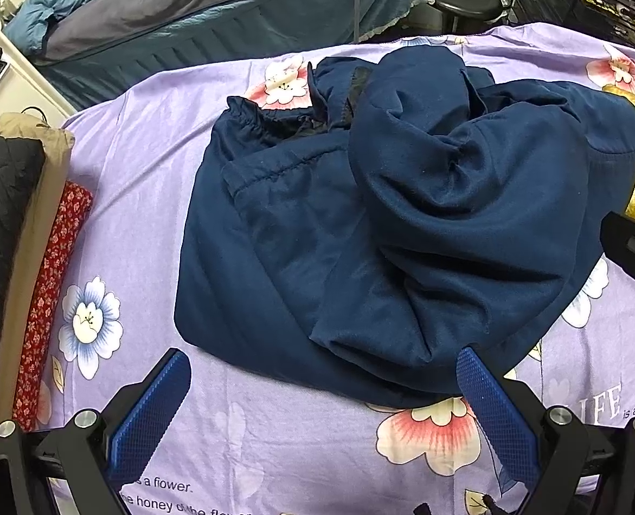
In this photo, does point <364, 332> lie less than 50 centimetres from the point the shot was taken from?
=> Yep.
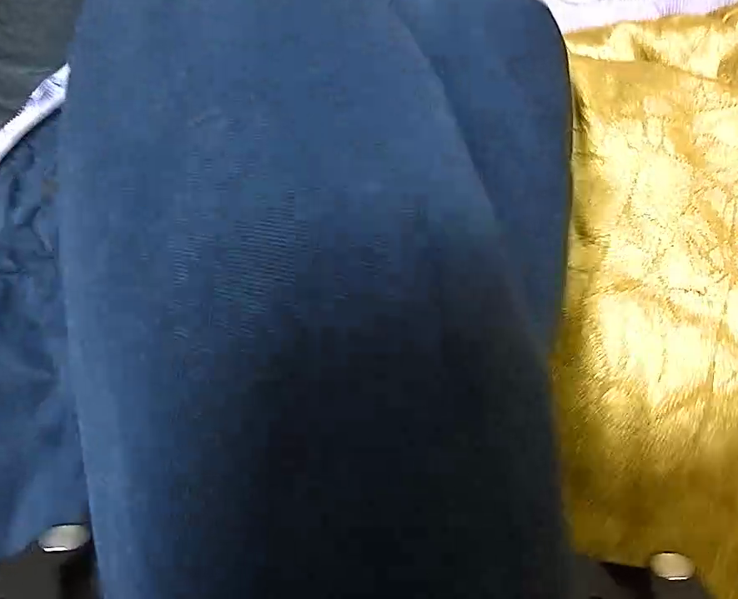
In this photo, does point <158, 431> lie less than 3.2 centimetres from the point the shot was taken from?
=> Nope.
